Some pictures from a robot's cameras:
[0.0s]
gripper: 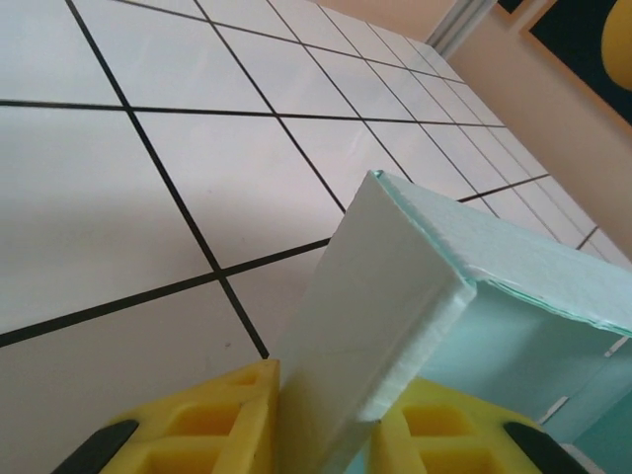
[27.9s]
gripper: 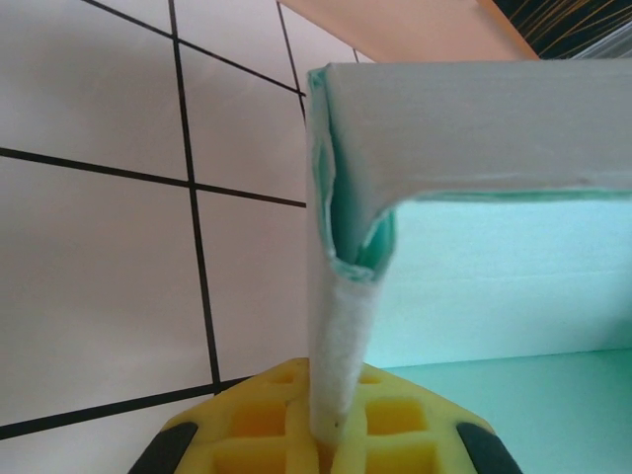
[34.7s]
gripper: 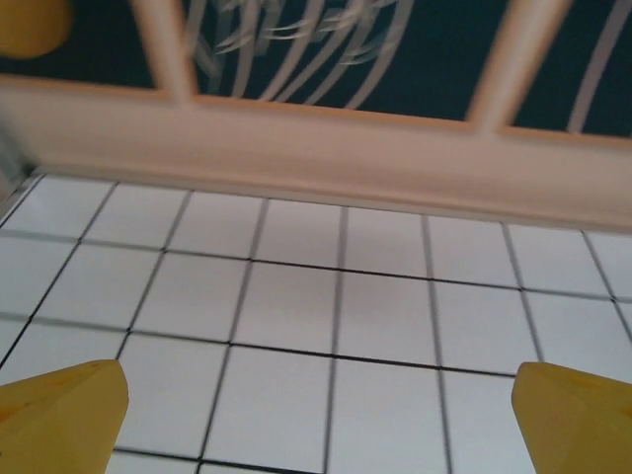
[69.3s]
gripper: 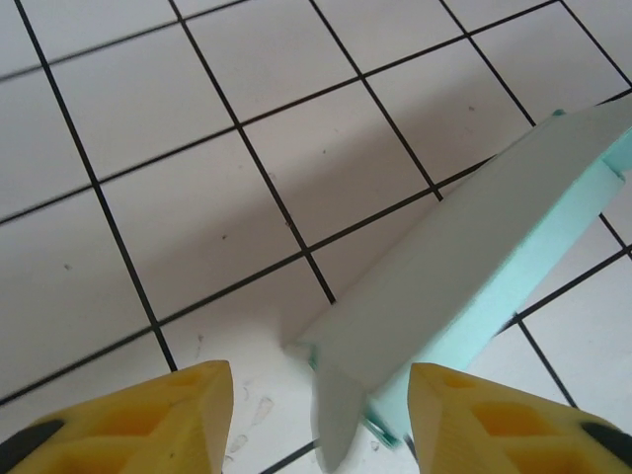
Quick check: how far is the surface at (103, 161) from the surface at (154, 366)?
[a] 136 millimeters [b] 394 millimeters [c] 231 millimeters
a
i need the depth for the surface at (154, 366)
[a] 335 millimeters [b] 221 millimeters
b
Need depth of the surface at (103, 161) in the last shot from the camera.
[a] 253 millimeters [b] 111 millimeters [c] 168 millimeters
a
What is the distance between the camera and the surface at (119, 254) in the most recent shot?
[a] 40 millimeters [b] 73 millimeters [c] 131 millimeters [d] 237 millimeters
d
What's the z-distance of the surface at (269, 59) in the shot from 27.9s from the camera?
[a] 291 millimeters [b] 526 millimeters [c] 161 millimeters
a
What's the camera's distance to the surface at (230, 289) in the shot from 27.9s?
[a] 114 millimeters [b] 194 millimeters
b
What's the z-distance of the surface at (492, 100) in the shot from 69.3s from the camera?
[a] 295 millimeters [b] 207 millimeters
a
